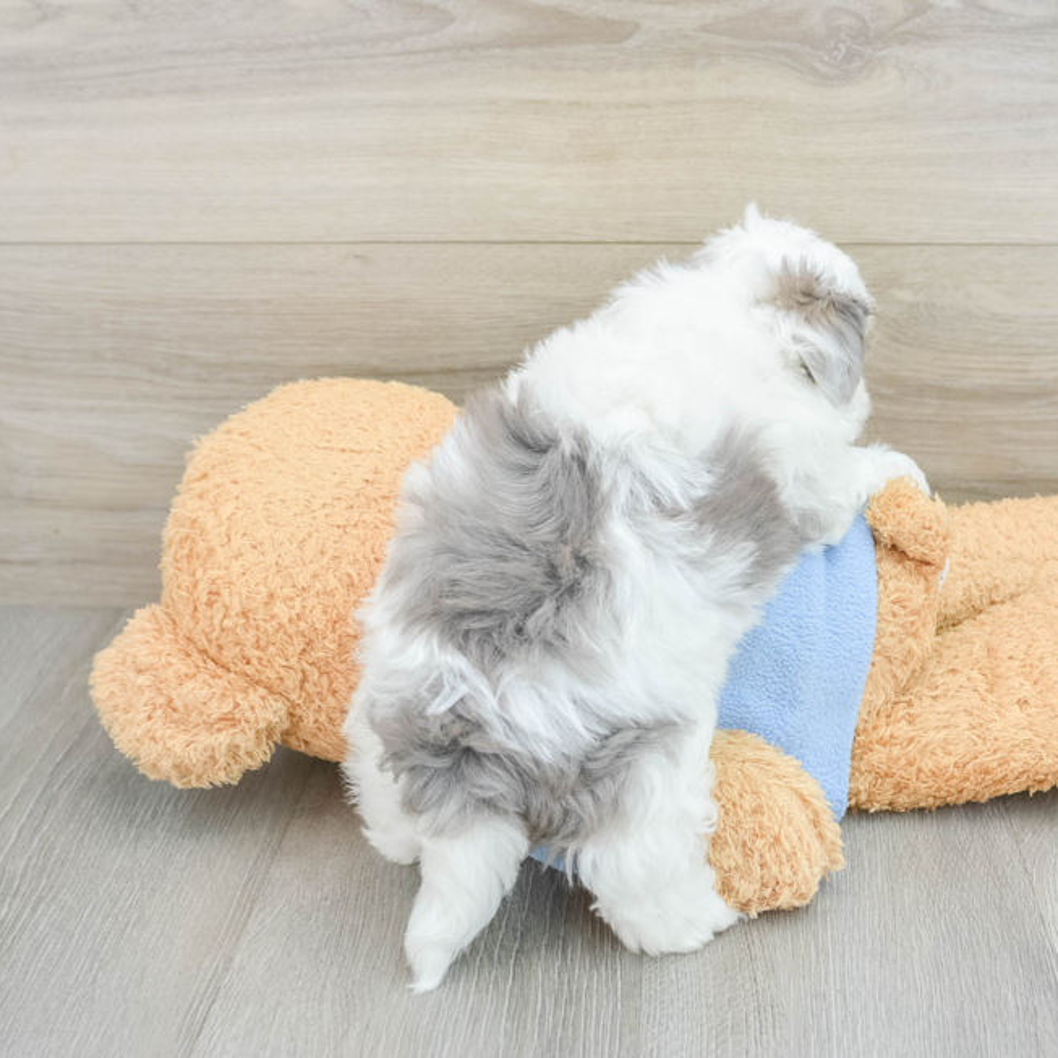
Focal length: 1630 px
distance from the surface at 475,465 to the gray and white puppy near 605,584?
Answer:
67 millimetres
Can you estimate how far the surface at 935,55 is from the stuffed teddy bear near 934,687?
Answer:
262 millimetres
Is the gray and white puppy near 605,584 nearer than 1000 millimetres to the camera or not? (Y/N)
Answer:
Y
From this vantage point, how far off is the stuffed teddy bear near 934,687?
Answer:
667 millimetres
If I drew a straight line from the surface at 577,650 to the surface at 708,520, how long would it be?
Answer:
65 millimetres
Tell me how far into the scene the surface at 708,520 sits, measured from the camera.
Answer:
564 millimetres
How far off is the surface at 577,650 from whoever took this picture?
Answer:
546 millimetres
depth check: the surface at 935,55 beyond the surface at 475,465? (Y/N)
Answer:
Y
